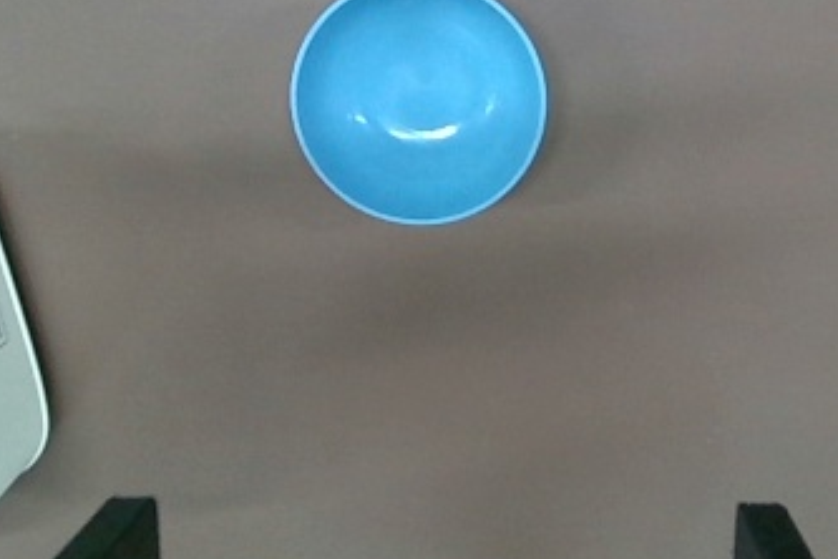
**Is the blue bowl at (419, 81) leftward or rightward of the gripper?**
Left.

**In the image seen by the wrist camera, must the arm shift upward or downward to aim at the blue bowl at (419, 81)?**
Up.

**What's the along-axis gap between the gripper tips and the blue bowl at (419, 81)? (in millimeters)**
393 millimetres.

